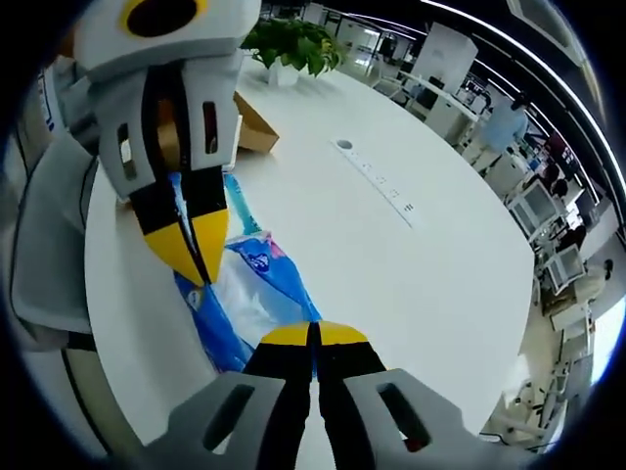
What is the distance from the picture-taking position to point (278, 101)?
541mm

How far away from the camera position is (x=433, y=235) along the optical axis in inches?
14.10

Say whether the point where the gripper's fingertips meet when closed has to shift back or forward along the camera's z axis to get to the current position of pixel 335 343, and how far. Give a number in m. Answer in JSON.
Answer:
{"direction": "back", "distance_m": 0.049}

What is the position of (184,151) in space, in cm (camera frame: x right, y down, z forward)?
(-6.4, -4.0, 8.2)

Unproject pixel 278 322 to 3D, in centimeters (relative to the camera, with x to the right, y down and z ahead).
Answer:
(-2.3, 5.8, 12.1)

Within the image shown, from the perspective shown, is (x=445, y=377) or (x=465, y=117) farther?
(x=465, y=117)

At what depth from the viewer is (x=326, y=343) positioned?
0.257ft

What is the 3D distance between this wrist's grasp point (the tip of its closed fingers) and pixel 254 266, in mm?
63

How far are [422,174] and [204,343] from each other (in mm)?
551

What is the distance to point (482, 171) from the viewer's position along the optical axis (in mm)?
1855

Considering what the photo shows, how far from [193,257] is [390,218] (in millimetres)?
329

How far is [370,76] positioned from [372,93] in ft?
13.040

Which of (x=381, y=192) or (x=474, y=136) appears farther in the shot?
(x=474, y=136)

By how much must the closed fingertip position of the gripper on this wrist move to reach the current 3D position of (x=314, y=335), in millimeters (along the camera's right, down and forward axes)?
(-11, 0, -27)

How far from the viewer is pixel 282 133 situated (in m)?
0.435

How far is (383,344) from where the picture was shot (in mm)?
232

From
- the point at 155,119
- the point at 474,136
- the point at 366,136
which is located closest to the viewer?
the point at 155,119

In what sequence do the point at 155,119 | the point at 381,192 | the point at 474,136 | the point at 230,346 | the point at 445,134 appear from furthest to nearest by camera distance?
1. the point at 445,134
2. the point at 474,136
3. the point at 381,192
4. the point at 230,346
5. the point at 155,119

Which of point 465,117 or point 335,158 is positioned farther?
point 465,117

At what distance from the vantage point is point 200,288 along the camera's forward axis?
0.111 metres

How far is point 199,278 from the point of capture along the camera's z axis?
104 millimetres

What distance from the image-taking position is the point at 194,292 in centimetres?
11.0

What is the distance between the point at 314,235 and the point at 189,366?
0.249 m

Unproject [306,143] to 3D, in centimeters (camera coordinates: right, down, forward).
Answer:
(-1.6, -19.4, 42.8)

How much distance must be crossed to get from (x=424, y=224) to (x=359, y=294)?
21.1cm

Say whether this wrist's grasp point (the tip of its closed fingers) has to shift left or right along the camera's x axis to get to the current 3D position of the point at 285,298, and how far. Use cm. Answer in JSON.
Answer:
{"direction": "left", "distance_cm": 3.1}

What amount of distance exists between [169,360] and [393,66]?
20.433 ft
